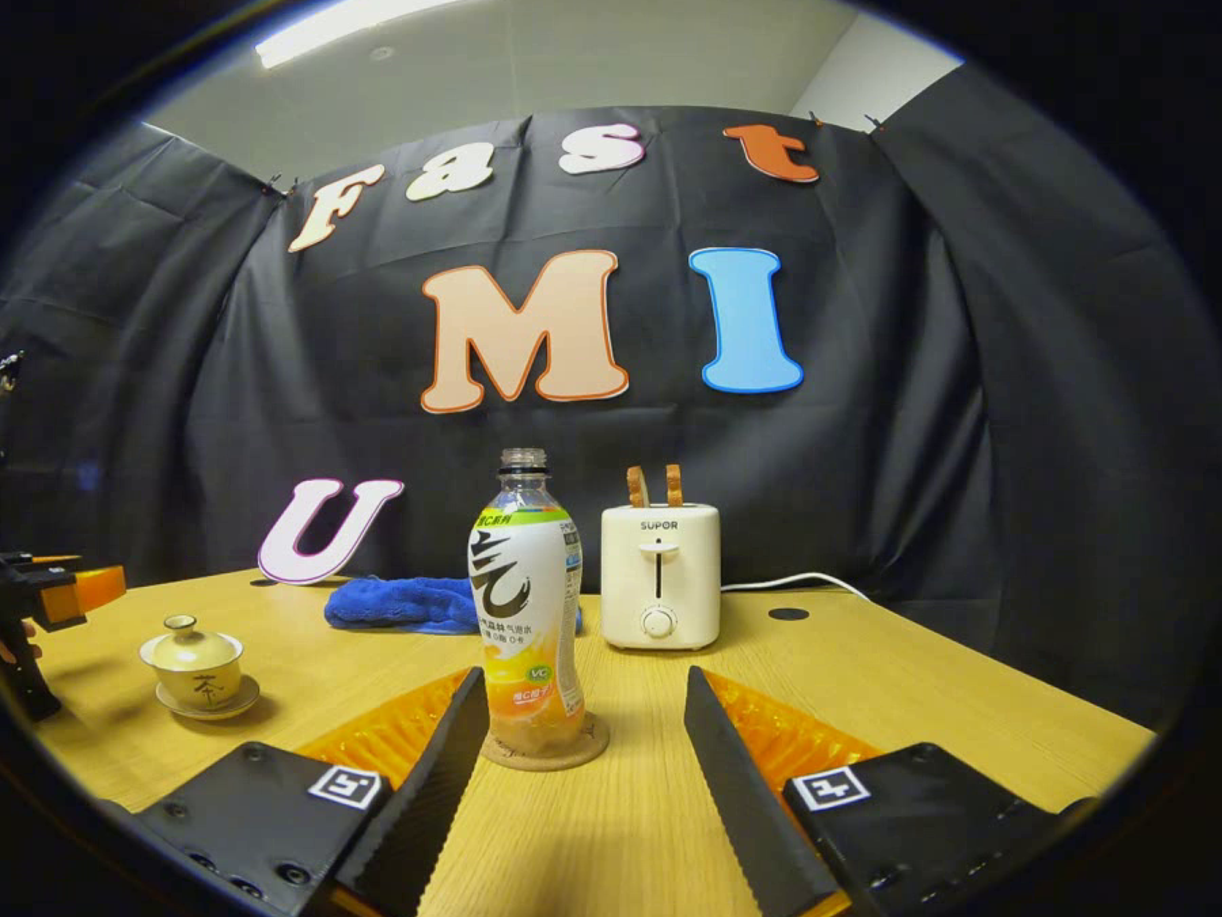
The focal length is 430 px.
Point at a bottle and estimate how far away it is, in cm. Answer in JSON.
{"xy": [522, 552], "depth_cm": 21.6}
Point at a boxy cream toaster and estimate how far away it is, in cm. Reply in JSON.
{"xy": [660, 535], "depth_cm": 43.0}
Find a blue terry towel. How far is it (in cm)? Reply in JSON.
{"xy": [408, 603], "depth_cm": 47.1}
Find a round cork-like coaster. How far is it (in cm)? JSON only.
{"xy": [588, 746], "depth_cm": 24.3}
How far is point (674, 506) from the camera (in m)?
0.516
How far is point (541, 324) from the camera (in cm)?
74.1
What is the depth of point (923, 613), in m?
0.554
